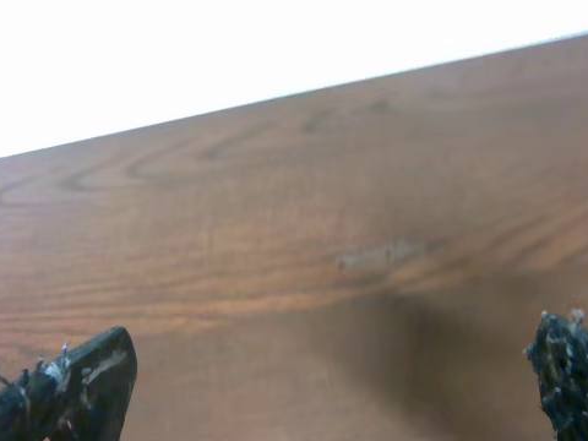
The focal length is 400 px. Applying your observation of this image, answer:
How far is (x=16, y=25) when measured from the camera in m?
0.502

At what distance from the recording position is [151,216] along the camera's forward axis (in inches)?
18.38

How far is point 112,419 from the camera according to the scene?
90mm

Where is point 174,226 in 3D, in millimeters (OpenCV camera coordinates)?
(-131, 6, 449)

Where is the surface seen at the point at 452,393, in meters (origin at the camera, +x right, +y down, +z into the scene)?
(0.111, 0.122, 0.271)

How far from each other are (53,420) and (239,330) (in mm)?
277

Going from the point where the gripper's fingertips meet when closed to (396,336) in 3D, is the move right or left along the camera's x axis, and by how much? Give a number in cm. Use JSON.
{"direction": "right", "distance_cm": 7.4}

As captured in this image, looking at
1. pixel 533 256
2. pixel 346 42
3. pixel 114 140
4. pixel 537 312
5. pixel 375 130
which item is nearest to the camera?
pixel 537 312

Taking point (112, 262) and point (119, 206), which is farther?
point (119, 206)

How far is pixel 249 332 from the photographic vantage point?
341 millimetres

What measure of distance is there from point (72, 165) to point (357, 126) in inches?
15.69

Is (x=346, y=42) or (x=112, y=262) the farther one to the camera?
(x=346, y=42)

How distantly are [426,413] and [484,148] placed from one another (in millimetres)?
282

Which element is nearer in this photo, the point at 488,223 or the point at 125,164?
the point at 488,223

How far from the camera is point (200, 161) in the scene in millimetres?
515

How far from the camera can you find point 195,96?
22.58 inches

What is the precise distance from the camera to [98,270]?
1.411 ft

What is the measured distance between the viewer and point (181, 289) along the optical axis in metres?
0.388

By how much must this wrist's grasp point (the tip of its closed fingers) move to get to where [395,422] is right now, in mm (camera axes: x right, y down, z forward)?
(63, 104, 174)

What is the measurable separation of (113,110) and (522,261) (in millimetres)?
559

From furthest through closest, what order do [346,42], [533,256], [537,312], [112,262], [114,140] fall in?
[114,140], [346,42], [112,262], [533,256], [537,312]

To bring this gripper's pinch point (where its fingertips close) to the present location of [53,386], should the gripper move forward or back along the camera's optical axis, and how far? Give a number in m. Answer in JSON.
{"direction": "back", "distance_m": 0.022}

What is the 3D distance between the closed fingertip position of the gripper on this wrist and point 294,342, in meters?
0.240

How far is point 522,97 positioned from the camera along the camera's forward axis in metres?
0.456

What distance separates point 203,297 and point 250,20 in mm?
345

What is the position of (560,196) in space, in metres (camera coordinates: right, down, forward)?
(0.250, -0.022, 0.353)

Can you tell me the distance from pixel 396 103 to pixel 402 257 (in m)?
0.241
